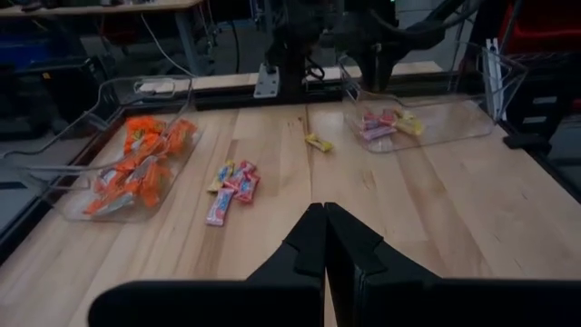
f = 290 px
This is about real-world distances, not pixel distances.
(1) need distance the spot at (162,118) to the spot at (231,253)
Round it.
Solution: 39 centimeters.
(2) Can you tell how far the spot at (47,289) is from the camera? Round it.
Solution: 33 centimeters.
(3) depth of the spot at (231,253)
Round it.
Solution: 35 centimeters.
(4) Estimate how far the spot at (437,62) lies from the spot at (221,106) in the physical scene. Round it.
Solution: 50 centimeters.
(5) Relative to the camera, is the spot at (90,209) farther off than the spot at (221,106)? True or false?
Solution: False.
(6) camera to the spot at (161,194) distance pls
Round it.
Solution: 42 centimeters.
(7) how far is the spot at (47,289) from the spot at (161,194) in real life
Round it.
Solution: 16 centimeters.
